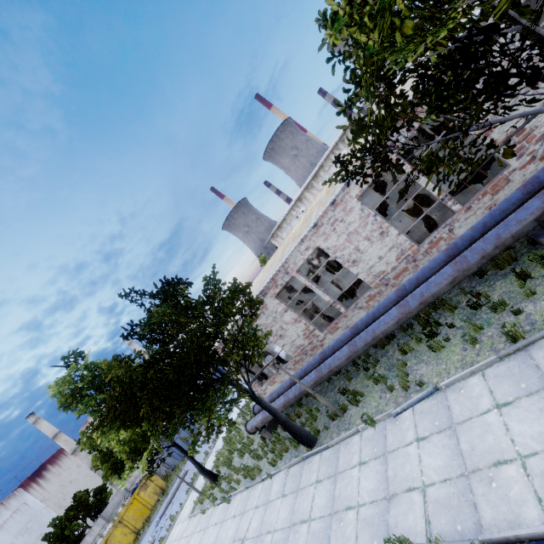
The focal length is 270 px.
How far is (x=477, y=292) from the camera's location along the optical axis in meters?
7.73

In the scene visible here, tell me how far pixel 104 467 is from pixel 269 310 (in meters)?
10.8

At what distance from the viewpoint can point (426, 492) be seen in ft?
18.2

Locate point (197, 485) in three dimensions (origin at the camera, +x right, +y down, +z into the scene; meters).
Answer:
(-5.34, 15.34, 19.52)

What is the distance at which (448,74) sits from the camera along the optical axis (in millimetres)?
6633

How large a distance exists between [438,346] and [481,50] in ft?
22.3

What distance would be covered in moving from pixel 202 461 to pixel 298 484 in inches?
633

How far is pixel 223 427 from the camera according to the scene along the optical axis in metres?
24.2

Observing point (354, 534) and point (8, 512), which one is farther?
point (8, 512)

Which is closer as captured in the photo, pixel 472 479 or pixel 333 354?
pixel 472 479

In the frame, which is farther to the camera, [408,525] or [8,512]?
[8,512]

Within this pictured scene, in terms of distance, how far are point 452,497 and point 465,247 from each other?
6.30 metres

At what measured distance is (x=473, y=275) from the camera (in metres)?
8.65

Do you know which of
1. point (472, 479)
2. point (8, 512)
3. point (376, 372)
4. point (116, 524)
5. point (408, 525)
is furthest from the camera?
point (8, 512)

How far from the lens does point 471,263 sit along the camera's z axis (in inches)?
289

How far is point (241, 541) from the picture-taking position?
996 cm

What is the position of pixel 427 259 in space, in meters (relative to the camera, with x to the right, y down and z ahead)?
(6.23, -0.49, 10.87)

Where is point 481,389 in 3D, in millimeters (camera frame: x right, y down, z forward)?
(4613, 2592, 5988)

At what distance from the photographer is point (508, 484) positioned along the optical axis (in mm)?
4504

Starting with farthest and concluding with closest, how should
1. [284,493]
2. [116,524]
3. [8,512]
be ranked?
[8,512]
[116,524]
[284,493]

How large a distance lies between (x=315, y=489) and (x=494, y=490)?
5504 mm

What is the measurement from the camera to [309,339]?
1455 centimetres

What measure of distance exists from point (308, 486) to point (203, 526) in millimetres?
9166
